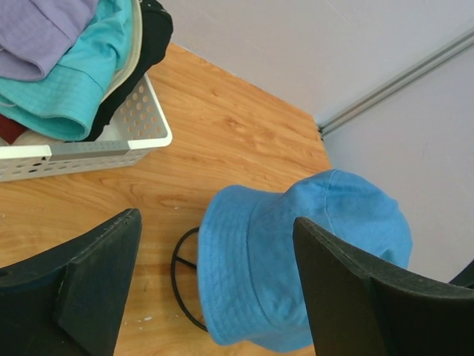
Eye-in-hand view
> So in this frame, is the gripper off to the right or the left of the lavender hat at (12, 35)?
Right
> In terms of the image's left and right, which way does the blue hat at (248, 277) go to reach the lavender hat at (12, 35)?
Left
